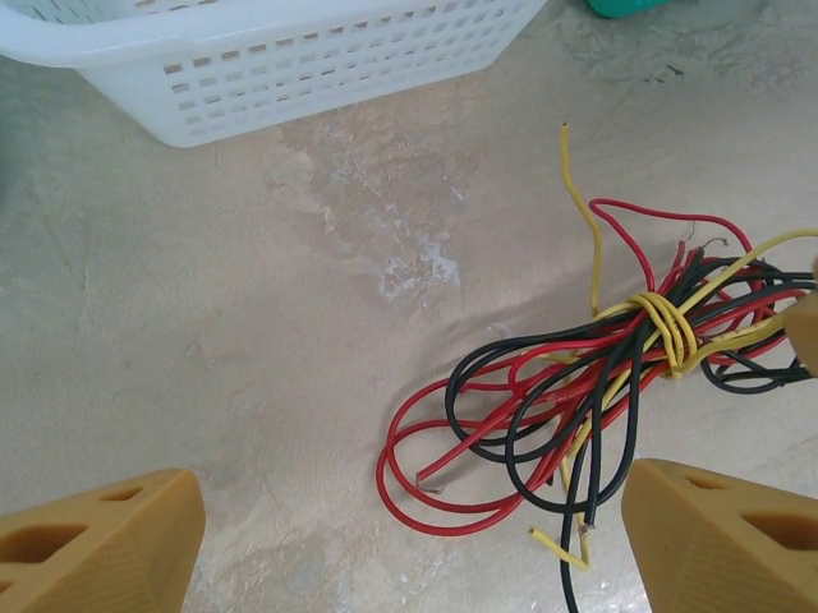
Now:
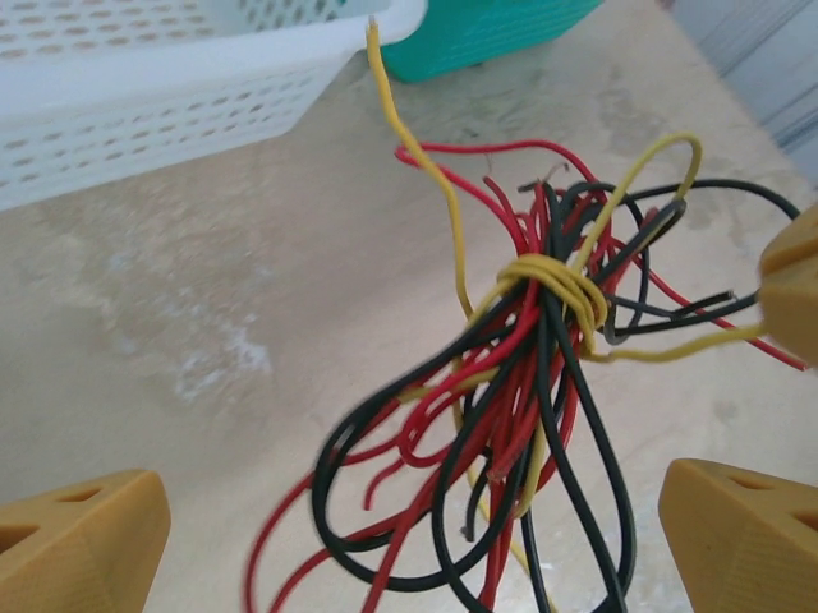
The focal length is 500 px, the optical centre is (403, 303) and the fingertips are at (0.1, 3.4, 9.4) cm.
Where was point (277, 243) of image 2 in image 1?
[472, 170]
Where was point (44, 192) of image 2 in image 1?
[283, 115]
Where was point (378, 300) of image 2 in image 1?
[562, 232]
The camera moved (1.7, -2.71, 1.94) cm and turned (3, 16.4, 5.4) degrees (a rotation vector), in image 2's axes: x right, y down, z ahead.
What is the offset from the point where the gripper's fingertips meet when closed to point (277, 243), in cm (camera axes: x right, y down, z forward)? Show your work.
In image 1: (472, 170)
Lens distortion: small
Without the rotation = (472, 170) rotated by (-3, -16.4, -5.4) degrees = (317, 198)
Shift in y = 198 − 243 = -45 px
Pixels from centre = 198 − 303 = -105 px
Depth = (focal length × move down − pixels from centre × move ahead) ÷ shift = (500 × (-2.71) − (-105) × 1.94) ÷ (-45) = (-1355 − (-203.7)) ÷ (-45) = -1151.3 ÷ (-45) = 25.6 cm
Right of the camera = (x − centre x) × depth ÷ focal length = (277 − 403) × 25.6 ÷ 500 = -6.5 cm
Down from the camera = (y − centre y) × depth ÷ focal length = (243 − 303) × 25.6 ÷ 500 = -3.1 cm
From the fingertips = (right, down, depth) − fingertips = (-6.5, -3.1, 25.6) − (0.1, 3.4, 9.4) = (-6.6, -6.5, 16.2) cm
Between the fingers? no
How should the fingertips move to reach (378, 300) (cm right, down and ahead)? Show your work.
In image 1: (562, 232)
Lens distortion: small
Without the rotation = (562, 232) rotated by (-3, -16.4, -5.4) degrees = (408, 254)
Shift in y = 254 − 300 = -46 px
Pixels from centre = 254 − 303 = -49 px
Depth = (focal length × move down − pixels from centre × move ahead) ÷ shift = (500 × (-2.71) − (-49) × 1.94) ÷ (-46) = (-1355 − (-95.06)) ÷ (-46) = -1259.94 ÷ (-46) = 27.4 cm
Right of the camera = (x − centre x) × depth ÷ focal length = (378 − 403) × 27.4 ÷ 500 = -1.4 cm
Down from the camera = (y − centre y) × depth ÷ focal length = (300 − 303) × 27.4 ÷ 500 = -0.2 cm
From the fingertips = (right, down, depth) − fingertips = (-1.4, -0.2, 27.4) − (0.1, 3.4, 9.4) = (-1.5, -3.6, 18.0) cm
Between the fingers? no
